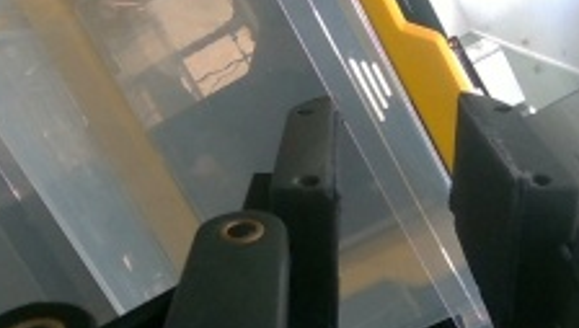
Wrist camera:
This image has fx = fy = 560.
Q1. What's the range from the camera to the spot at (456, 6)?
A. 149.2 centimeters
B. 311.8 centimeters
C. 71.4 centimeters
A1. B.

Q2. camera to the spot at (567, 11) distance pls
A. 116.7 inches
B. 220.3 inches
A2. A.

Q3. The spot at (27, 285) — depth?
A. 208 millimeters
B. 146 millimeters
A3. A.

